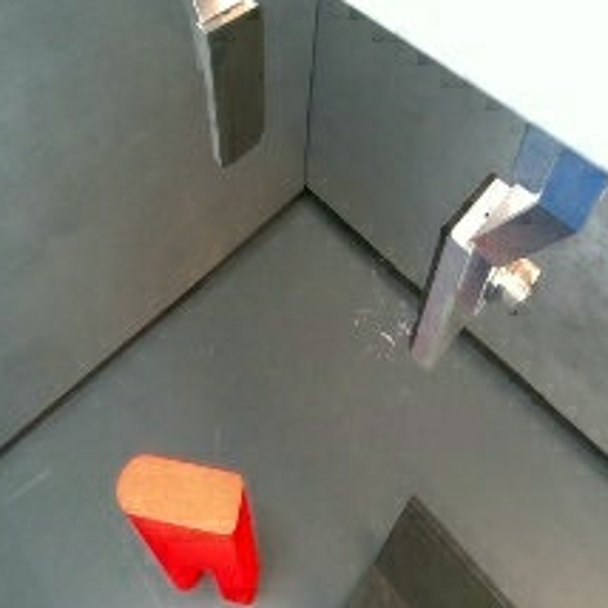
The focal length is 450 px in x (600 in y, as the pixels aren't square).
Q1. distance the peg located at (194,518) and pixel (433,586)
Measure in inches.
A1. 5.6

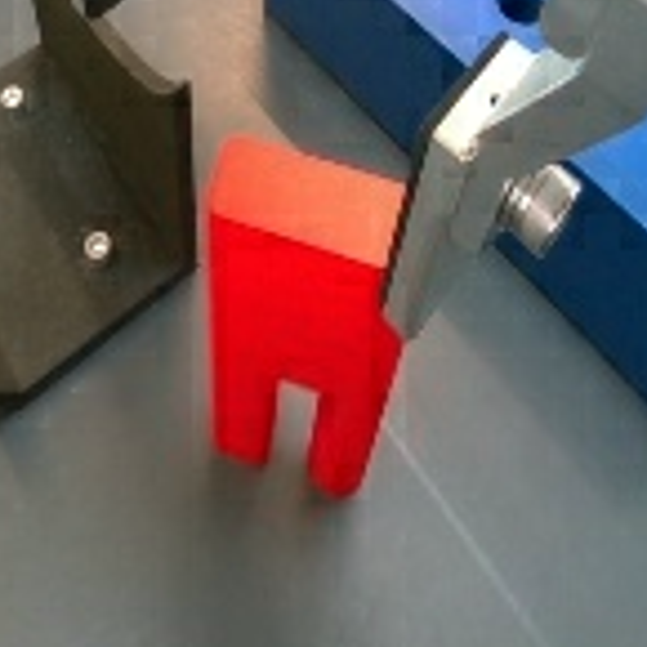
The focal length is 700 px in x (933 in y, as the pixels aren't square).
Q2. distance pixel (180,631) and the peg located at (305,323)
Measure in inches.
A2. 3.6

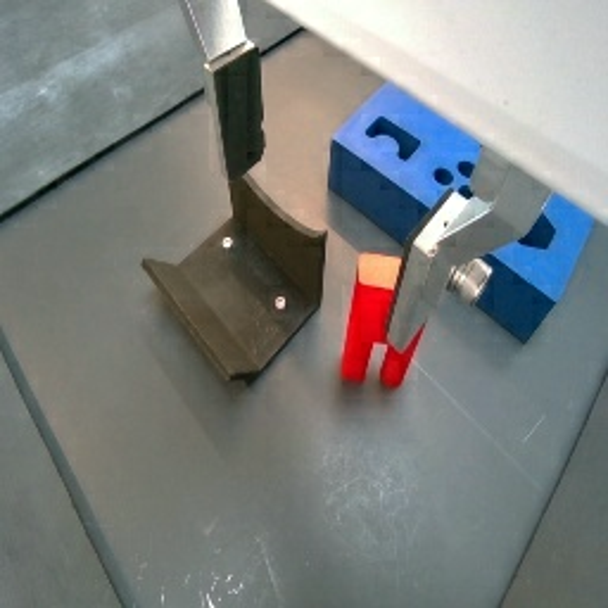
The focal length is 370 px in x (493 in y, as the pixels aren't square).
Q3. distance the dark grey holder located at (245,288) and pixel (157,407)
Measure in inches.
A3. 4.3

